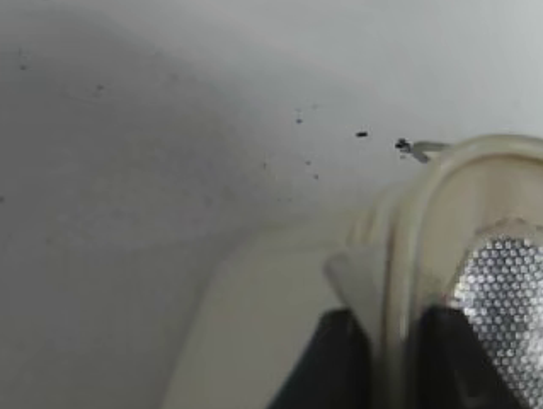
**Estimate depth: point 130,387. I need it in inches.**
roughly 9.4 in

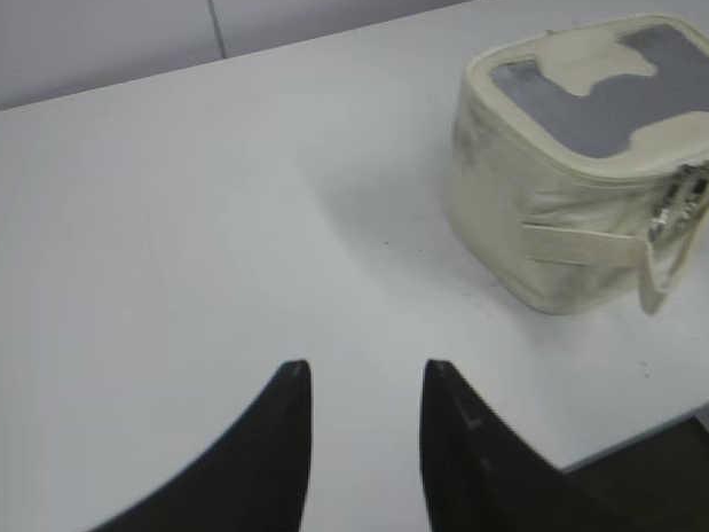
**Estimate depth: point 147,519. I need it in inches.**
roughly 2.6 in

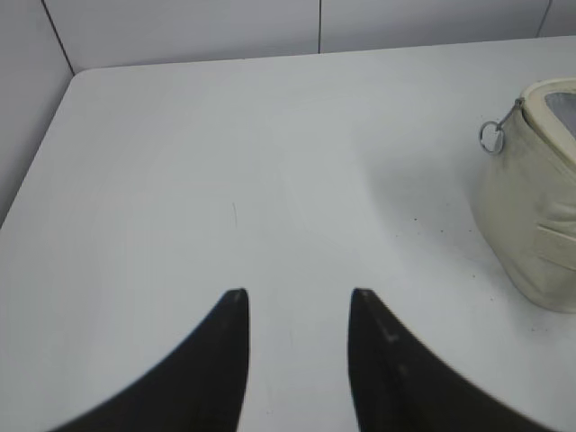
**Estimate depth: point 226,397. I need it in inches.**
roughly 3.4 in

